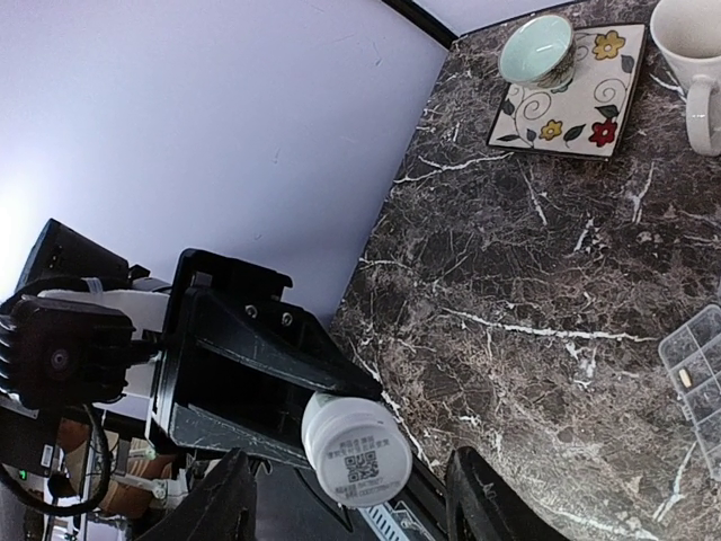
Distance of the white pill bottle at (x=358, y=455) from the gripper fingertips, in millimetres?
About 6 millimetres.
